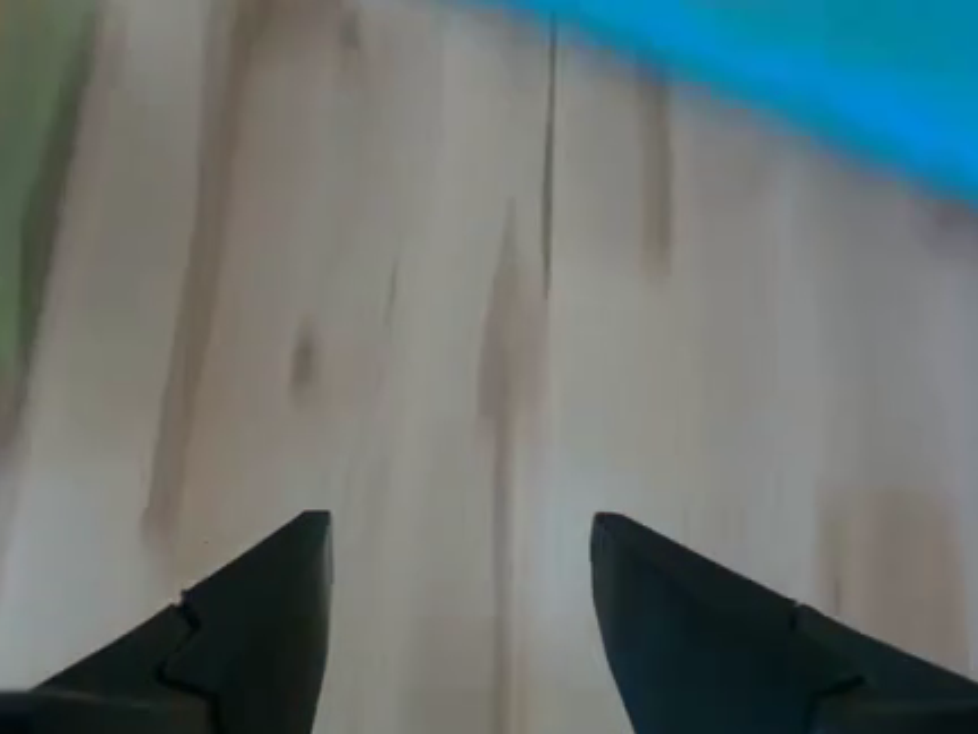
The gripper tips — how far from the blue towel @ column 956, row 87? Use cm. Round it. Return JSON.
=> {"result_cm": 29}
